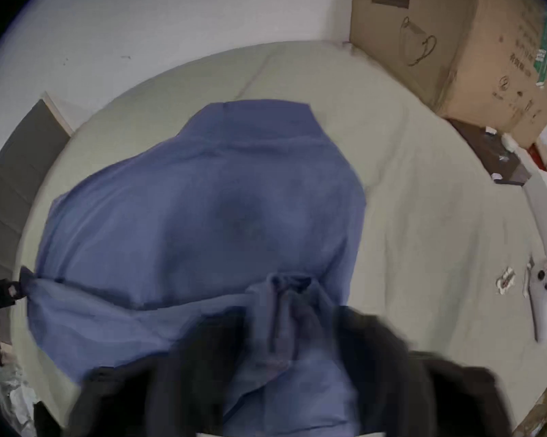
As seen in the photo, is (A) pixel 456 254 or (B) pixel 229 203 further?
(B) pixel 229 203

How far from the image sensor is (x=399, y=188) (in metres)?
0.164

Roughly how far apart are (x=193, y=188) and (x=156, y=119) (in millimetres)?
187

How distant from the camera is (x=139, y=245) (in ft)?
0.702

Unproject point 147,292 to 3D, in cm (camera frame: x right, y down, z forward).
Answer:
(-15.3, 8.5, 19.0)

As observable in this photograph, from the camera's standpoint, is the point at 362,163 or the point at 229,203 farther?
the point at 229,203

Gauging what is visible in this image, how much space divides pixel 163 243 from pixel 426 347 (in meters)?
0.285

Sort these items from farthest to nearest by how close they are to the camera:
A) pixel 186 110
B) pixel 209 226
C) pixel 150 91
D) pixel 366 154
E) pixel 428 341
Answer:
pixel 150 91
pixel 186 110
pixel 209 226
pixel 366 154
pixel 428 341

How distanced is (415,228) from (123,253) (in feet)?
1.131

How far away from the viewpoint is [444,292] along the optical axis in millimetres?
111

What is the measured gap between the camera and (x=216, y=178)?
240 millimetres

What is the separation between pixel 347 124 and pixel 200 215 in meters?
0.215

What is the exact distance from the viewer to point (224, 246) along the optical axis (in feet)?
0.664

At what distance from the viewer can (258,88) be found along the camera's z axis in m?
0.284

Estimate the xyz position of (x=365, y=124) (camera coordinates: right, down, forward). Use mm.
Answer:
(118, -126, 216)

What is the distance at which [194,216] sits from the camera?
0.730 ft

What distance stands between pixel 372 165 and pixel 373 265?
0.107m

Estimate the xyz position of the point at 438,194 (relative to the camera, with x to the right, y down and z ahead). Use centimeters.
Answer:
(17.8, -3.0, 15.7)

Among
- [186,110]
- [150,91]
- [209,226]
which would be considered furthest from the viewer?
[150,91]

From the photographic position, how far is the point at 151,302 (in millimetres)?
186

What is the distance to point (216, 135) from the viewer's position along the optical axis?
0.263 meters

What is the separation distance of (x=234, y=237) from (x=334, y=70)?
39.0 cm

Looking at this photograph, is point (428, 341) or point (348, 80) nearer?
point (428, 341)
